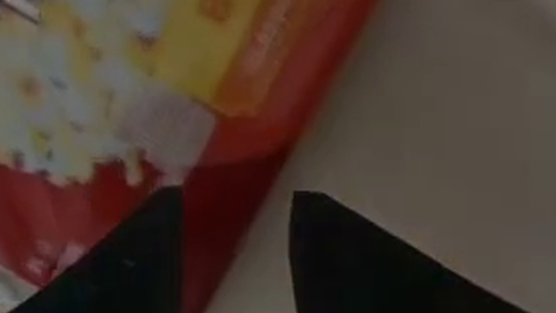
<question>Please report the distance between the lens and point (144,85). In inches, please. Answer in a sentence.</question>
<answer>From the viewpoint of this photo, point (144,85) is 4 inches away.</answer>
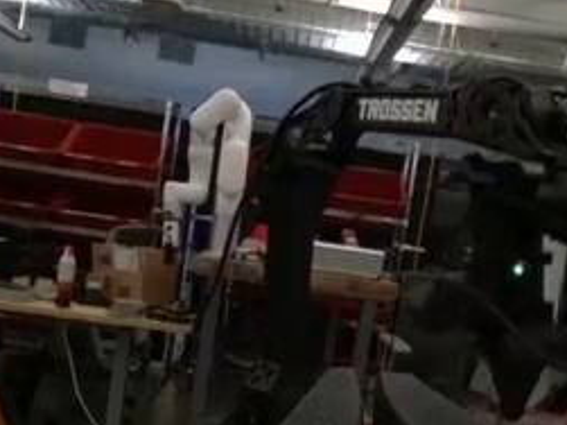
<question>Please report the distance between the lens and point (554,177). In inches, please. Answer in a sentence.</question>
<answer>From the viewpoint of this photo, point (554,177) is 22 inches away.</answer>
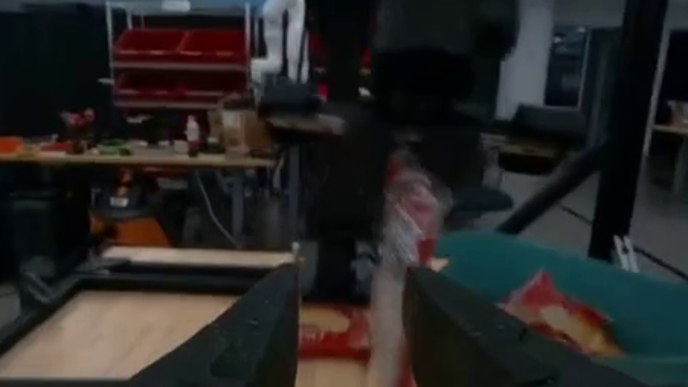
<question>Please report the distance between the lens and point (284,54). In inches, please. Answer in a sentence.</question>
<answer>From the viewpoint of this photo, point (284,54) is 100 inches away.</answer>
